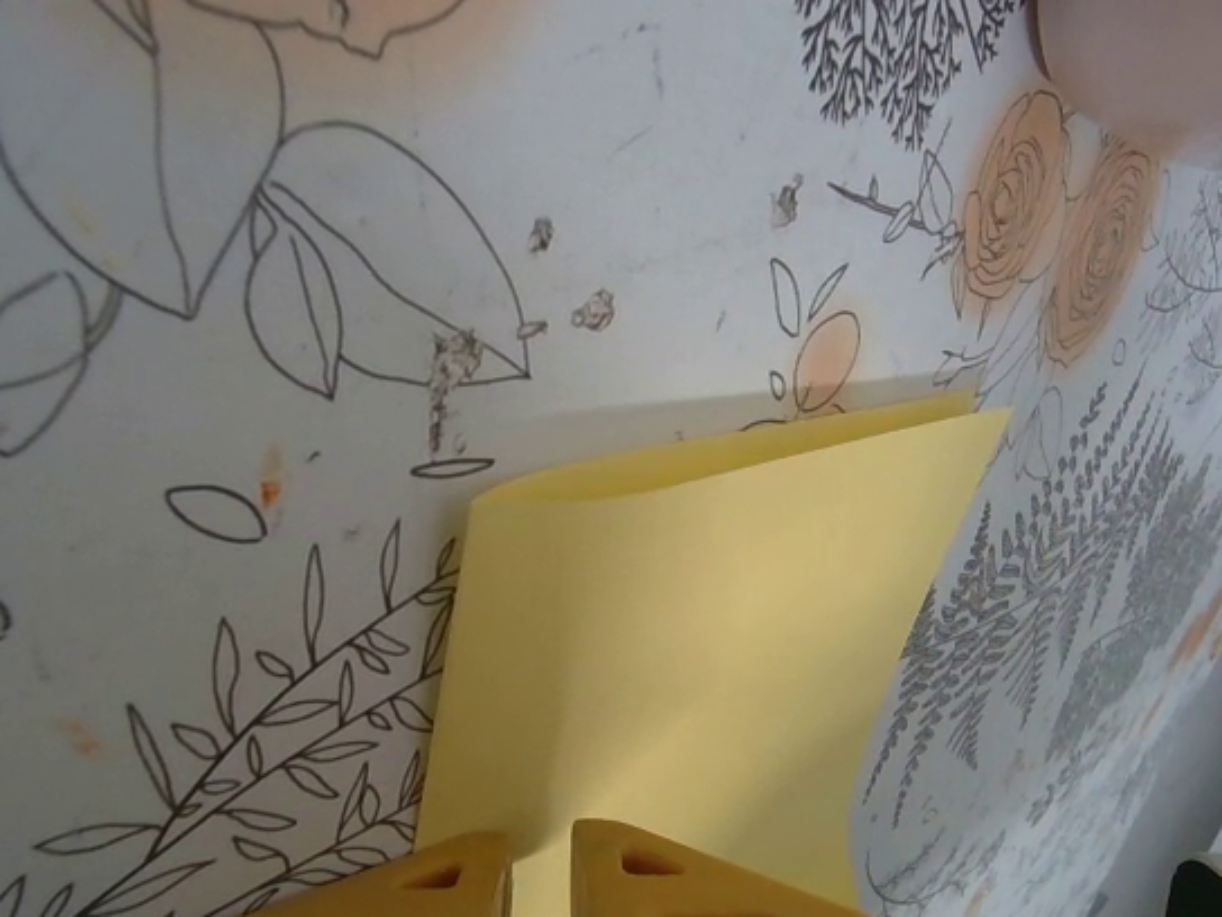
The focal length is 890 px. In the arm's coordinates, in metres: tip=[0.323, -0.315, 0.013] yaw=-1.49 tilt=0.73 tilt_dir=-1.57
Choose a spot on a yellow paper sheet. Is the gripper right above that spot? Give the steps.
Yellow paper sheet: pixel (688, 612)
Spot straight below the gripper: (521, 854)
Offset right in the picture: about 0.025 m
Offset up in the picture: about 0.020 m
Picture right, in the arm's axes = (cos(yaw), sin(yaw)) = (cos(-1.49), sin(-1.49)) = (0.081, -0.997)
Picture up, in the arm's axes = (-sin(yaw), cos(yaw)) = (0.997, 0.081)
Move = offset right * picture right + offset up * picture up = 0.025 * (0.081, -0.997) + 0.020 * (0.997, 0.081) = (0.022, -0.023) m
New position = tip + move = (0.323, -0.315) + (0.022, -0.023) = (0.345, -0.338) m
Length of the move = sqrt(0.022^2 + (-0.023)^2) = 0.032 m
Lined up (within 0.02 m)? 0.032 >= 0.02, so no
